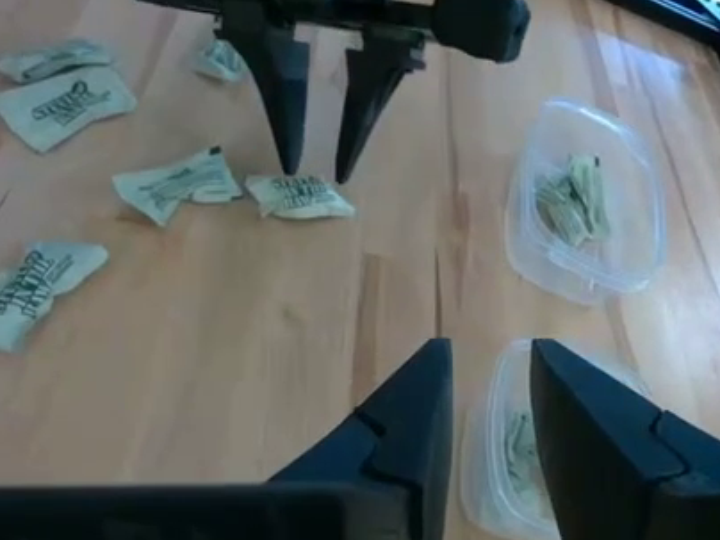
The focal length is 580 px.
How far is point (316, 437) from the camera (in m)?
0.255
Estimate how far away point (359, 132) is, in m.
0.296
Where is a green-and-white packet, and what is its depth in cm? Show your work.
Pixel: (8, 307)
Edge pixels: (4, 271), (46, 312)
Span in pixels = sqrt((46 - 4)**2 + (312 - 271)**2) = 59 px
Physical span ~ 2.4 cm
Distance = focal length * physical span / span in pixels = 580 * 2.4 / 59 = 23.6 cm
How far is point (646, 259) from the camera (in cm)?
41.4
